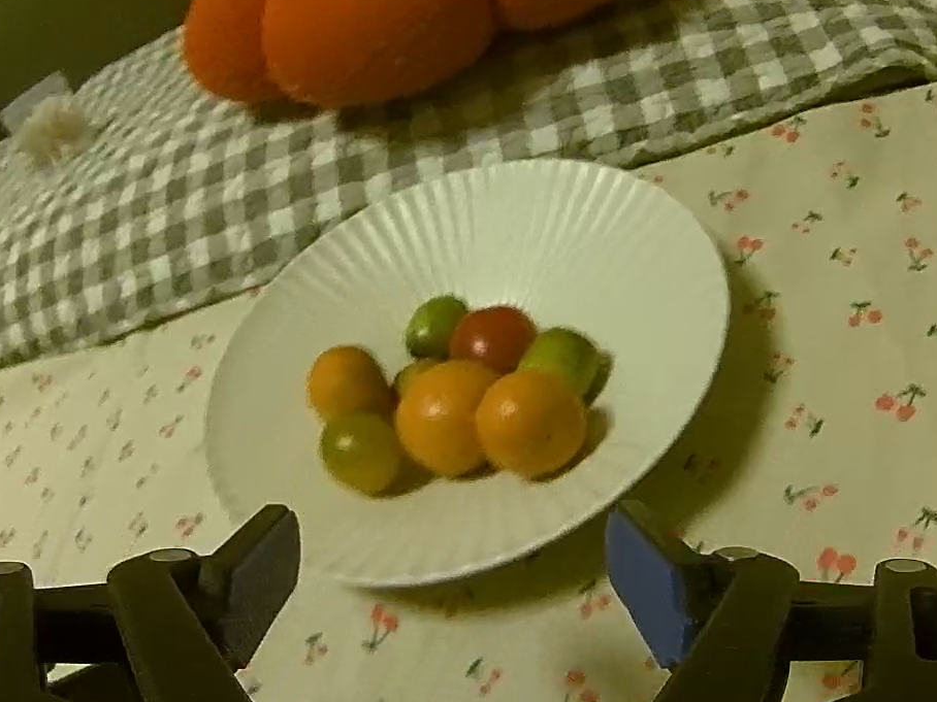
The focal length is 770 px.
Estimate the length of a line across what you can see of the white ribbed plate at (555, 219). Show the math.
Actual size ≈ 20.5 cm
Edge pixels: (233, 516), (701, 226)
Size in pixels = √((701 − 233)² + (516 − 226)²) = 551 px
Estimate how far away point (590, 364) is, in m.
0.270
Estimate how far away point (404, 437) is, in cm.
27.1
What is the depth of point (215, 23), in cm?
42.1
